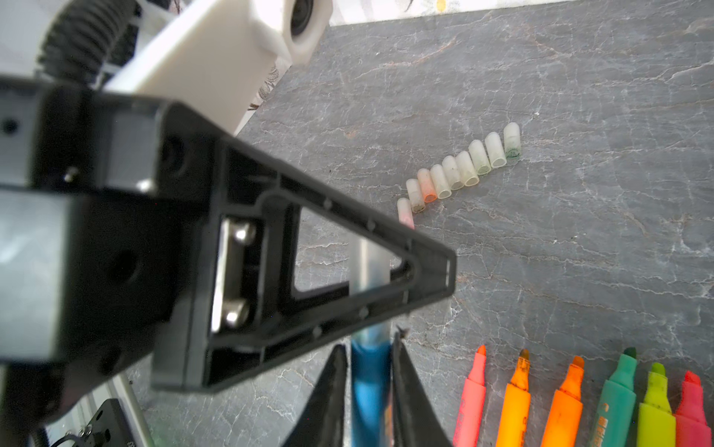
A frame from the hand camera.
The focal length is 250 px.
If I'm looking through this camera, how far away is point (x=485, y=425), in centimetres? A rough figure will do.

around 19 cm

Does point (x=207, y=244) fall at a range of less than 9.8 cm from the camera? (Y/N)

Y

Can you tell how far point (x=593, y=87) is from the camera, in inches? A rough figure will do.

around 11 in

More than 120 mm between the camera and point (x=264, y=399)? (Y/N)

Y

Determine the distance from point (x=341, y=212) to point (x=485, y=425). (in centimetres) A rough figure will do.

around 21 cm

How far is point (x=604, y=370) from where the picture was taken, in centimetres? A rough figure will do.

around 18 cm

